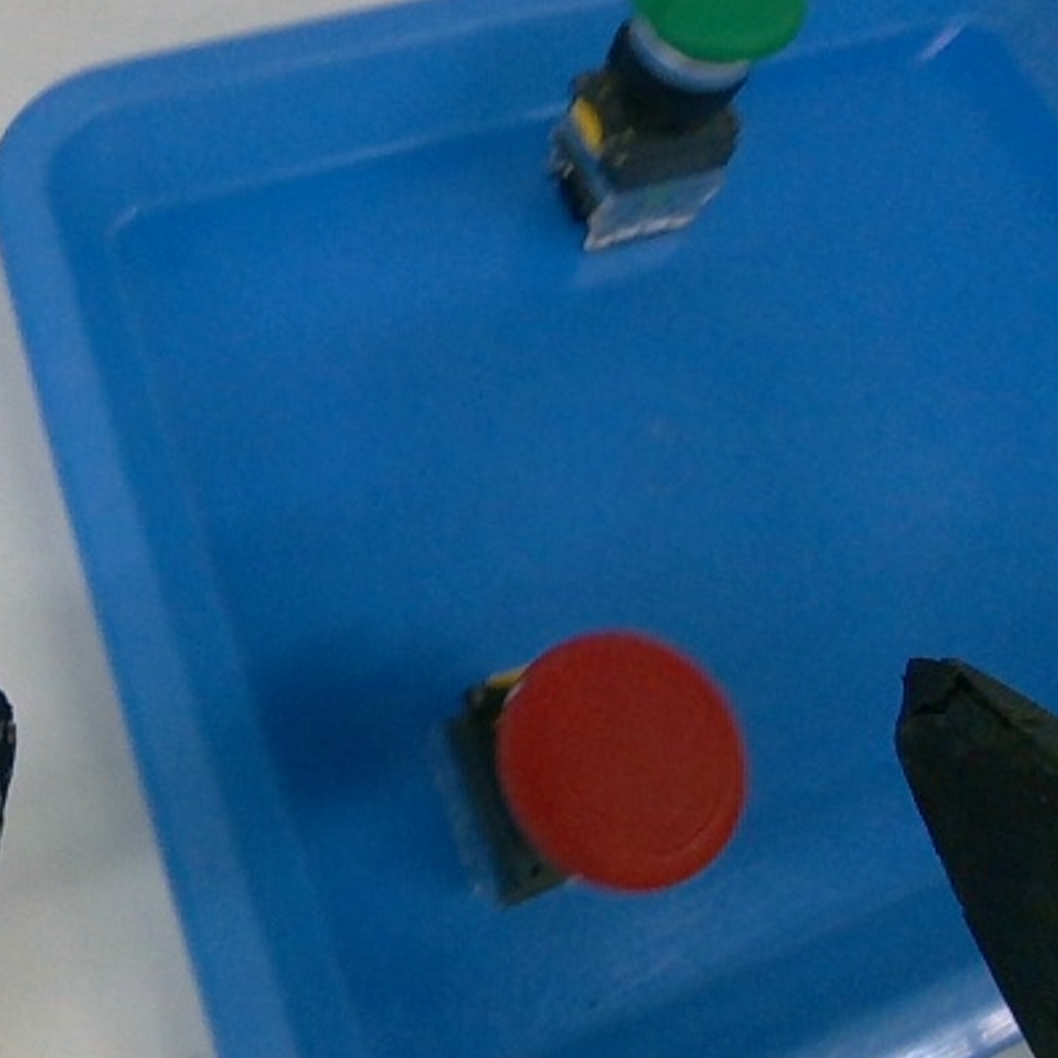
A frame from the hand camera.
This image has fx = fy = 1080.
I'd like to know the width of the red button. Give it in millimeters. No need to be exact.
Answer:
40
What's the range from the camera to the red button (millimeters)? No need to be exact.
Answer:
166
